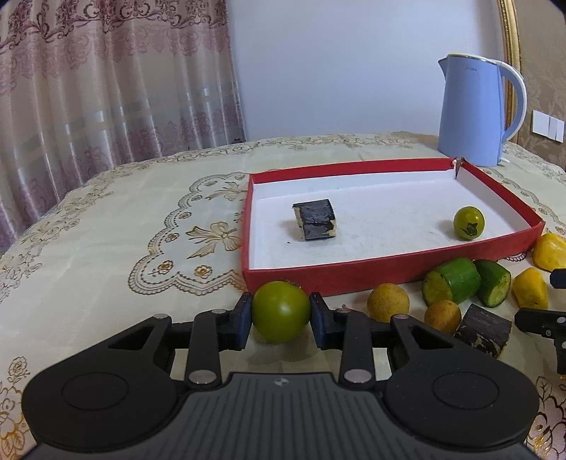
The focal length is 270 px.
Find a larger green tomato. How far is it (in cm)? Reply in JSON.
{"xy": [279, 305], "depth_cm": 12.7}
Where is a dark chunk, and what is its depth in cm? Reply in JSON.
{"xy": [315, 216], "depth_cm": 22.7}
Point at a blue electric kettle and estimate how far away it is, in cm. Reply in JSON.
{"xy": [474, 133], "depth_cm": 38.8}
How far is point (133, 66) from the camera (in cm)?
69.1
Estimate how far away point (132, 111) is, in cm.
78.1
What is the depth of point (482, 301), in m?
0.155
